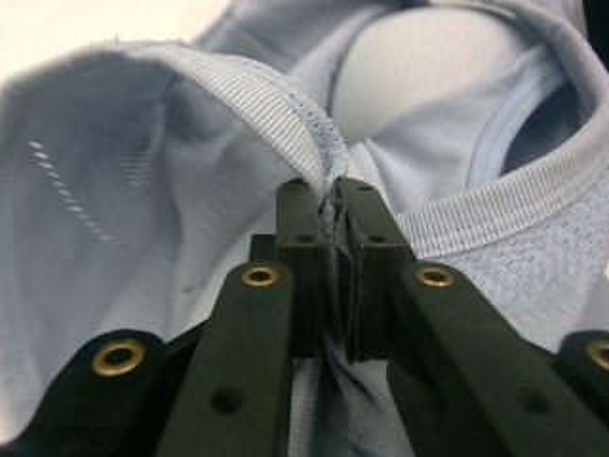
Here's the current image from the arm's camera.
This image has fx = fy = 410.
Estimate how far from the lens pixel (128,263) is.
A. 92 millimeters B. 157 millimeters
B. 157 millimeters
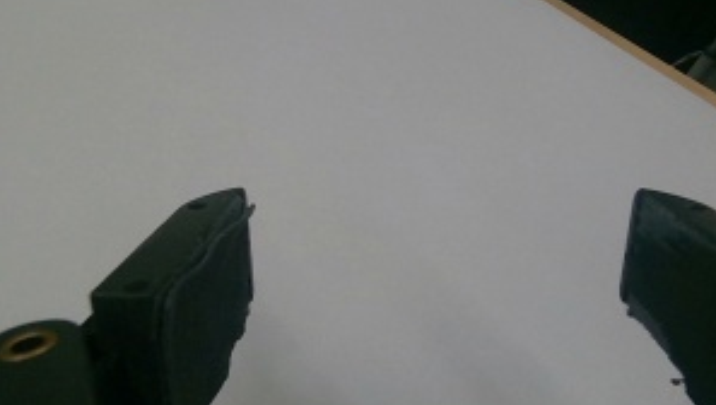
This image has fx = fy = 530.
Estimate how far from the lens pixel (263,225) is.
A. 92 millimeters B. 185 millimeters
B. 185 millimeters
